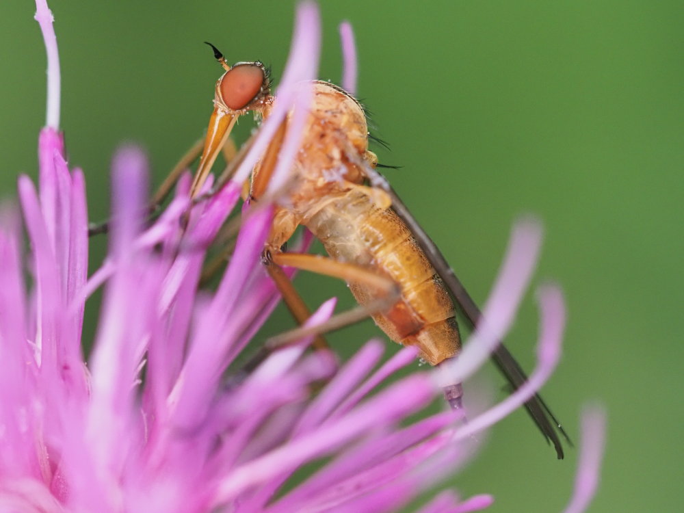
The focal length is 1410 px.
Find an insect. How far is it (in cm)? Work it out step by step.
Pixel: (355, 224)
Edge pixels: (208, 43), (560, 457)
Span in the image = sqrt((560 - 208)^2 + (457 - 43)^2) = 543 px
True span: about 1.2 cm
Depth = focal length * true span / span in the image = 1410 * 1.2 / 543 = 3.1 cm
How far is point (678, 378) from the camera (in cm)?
4.1
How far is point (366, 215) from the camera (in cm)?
3.1
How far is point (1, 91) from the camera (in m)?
0.04
